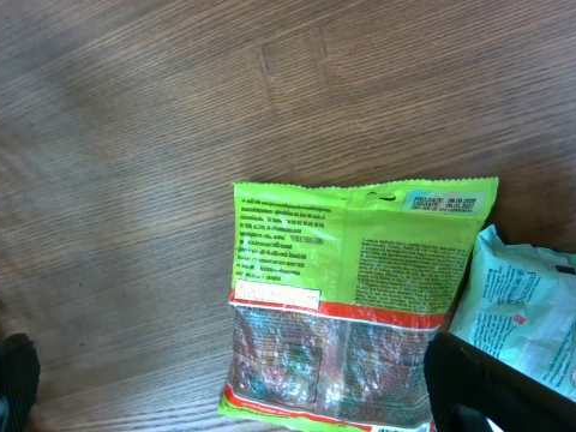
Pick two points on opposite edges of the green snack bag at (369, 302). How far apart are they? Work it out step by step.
Real size: about 12.2 cm
Endpoints: (231, 292), (446, 308)
Size in the image = sqrt((446 - 231)^2 + (308 - 292)^2) = 216 px
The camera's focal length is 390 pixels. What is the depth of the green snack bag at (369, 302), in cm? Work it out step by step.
Distance from the camera = focal length * real size / size in the image = 390 * 12.2 / 216 = 22.0 cm
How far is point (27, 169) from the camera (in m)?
0.273
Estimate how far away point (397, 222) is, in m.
0.216
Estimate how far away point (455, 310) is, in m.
0.227
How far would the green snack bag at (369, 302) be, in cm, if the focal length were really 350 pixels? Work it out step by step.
Distance from the camera = focal length * real size / size in the image = 350 * 12.2 / 216 = 19.8 cm
